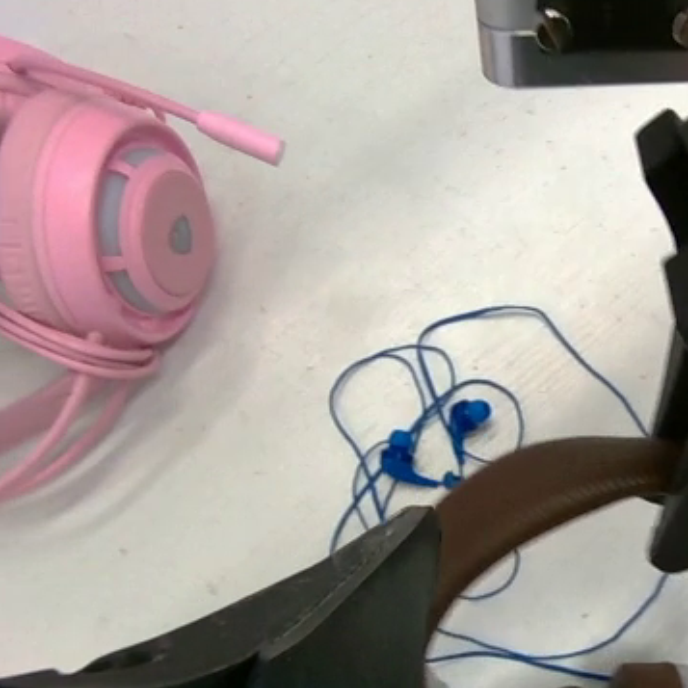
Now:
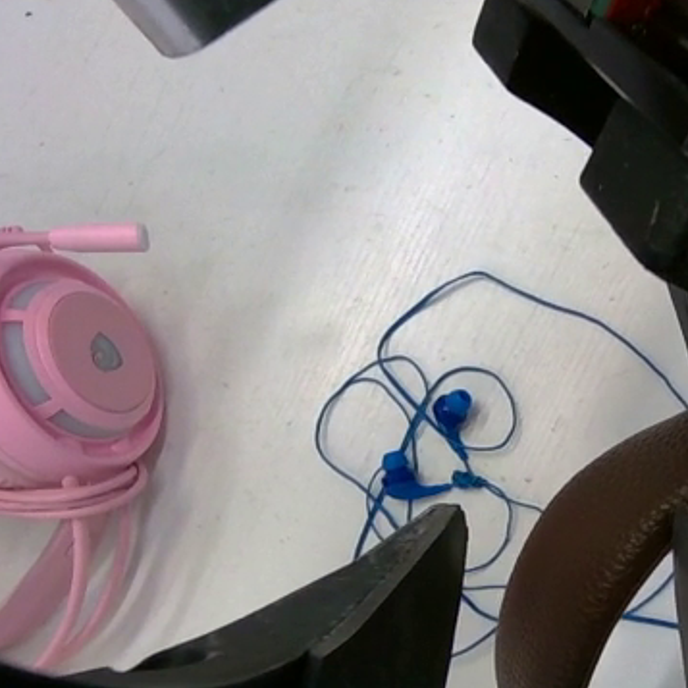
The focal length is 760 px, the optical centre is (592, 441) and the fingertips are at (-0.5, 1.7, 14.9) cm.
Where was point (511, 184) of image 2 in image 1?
[593, 245]
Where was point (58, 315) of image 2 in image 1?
[160, 185]
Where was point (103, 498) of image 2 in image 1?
[114, 365]
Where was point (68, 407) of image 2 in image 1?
[131, 270]
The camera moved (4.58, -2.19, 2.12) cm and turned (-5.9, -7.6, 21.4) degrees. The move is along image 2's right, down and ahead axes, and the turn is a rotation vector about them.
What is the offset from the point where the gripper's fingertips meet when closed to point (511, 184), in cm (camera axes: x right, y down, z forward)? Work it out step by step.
Match in image 1: (593, 245)
Lens distortion: small
With the camera's turn undone = (593, 245) rotated by (5.9, 7.6, -21.4) degrees = (604, 155)
Shift in x = 604 - 511 = 93 px
Pixels from centre = 604 - 592 = 12 px
Depth = (focal length * move right - pixels from centre * move ahead) / shift = (760 * 4.58 - 12 * 2.12) / 93 = (3480.8 - 25.44) / 93 = 3455.36 / 93 = 37.2 cm
Right of the camera = (x - centre x) * depth / focal length = (511 - 592) * 37.2 / 760 = -4.0 cm
Down from the camera = (y - centre y) * depth / focal length = (184 - 441) * 37.2 / 760 = -12.6 cm
From the fingertips = (right, down, depth) - fingertips = (-4.0, -12.6, 37.2) - (-0.5, 1.7, 14.9) = (-3.5, -14.3, 22.3) cm
Between the fingers? no
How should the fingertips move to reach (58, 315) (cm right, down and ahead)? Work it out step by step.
Match in image 1: (160, 185)
Lens distortion: small
With the camera's turn undone = (160, 185) rotated by (5.9, 7.6, -21.4) degrees = (200, 271)
Shift in x = 200 - 58 = 142 px
Pixels from centre = 200 - 592 = -392 px
Depth = (focal length * move right - pixels from centre * move ahead) / shift = (760 * 4.58 - (-392) * 2.12) / 142 = (3480.8 - (-831.04)) / 142 = 4311.84 / 142 = 30.4 cm
Right of the camera: about -21.7 cm
Down from the camera: about -5.1 cm
From the fingertips = (right, down, depth) - fingertips = (-21.7, -5.1, 30.4) - (-0.5, 1.7, 14.9) = (-21.2, -6.8, 15.5) cm
Between the fingers? no
